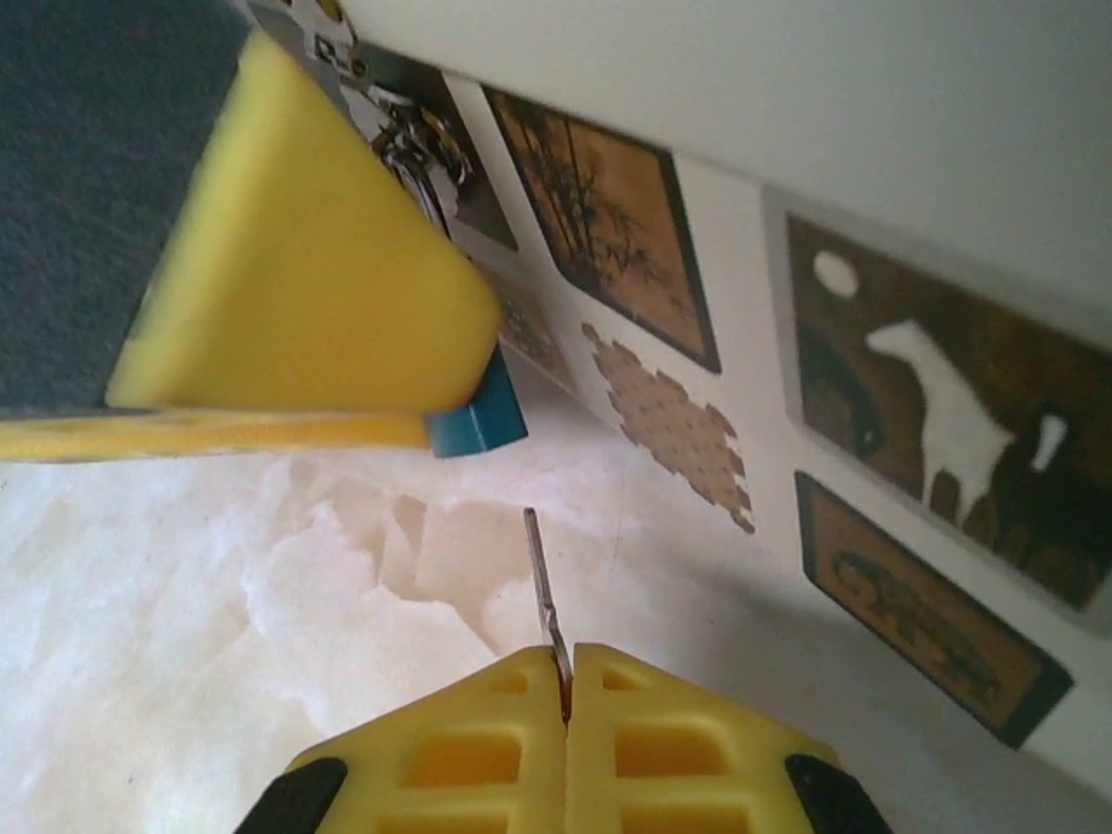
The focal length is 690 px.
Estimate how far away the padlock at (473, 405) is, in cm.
8.7
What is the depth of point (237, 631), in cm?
15.4
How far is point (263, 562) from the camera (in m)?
0.162
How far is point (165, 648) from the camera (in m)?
0.159
